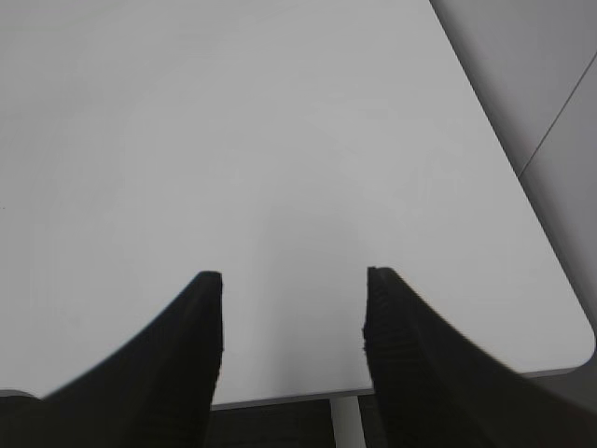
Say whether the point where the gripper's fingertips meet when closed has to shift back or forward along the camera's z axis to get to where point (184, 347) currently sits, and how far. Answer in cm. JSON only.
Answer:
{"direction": "back", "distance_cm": 3.7}

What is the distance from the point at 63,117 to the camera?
0.50 meters

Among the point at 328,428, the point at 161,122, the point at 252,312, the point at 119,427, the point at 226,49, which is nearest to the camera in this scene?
the point at 119,427

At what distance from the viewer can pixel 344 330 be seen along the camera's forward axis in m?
0.37

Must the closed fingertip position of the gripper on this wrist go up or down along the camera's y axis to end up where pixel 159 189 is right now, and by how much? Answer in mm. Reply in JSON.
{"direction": "up", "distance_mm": 43}

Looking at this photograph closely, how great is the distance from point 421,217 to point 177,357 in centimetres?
38.0

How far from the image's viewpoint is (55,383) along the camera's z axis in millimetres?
346

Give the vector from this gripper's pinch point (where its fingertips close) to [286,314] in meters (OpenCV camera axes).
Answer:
(-0.010, 0.064, 0.260)

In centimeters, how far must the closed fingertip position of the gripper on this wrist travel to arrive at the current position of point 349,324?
26.8

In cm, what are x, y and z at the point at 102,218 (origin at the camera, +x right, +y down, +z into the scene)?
(-18.5, 1.1, 42.9)

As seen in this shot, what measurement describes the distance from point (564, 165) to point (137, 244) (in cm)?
40.0

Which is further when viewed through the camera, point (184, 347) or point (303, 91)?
point (303, 91)

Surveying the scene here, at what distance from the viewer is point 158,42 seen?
1.907ft

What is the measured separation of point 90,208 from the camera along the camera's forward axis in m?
0.44

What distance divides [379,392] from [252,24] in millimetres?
583

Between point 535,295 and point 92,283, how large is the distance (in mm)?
376

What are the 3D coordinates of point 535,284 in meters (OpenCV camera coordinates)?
(0.202, 0.066, 0.397)

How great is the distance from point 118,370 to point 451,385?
2.07 inches

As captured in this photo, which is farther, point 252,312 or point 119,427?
point 252,312

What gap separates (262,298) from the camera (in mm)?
389

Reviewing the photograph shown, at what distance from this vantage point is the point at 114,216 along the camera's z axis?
17.00 inches

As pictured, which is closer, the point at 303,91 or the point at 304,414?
the point at 303,91

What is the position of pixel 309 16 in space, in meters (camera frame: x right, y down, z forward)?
(0.012, -0.259, 0.625)

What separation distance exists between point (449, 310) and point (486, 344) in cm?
3.7

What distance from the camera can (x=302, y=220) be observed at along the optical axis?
434 mm

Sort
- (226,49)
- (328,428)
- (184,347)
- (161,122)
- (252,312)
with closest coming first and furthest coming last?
1. (184,347)
2. (252,312)
3. (161,122)
4. (226,49)
5. (328,428)

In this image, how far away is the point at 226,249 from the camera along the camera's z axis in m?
0.41
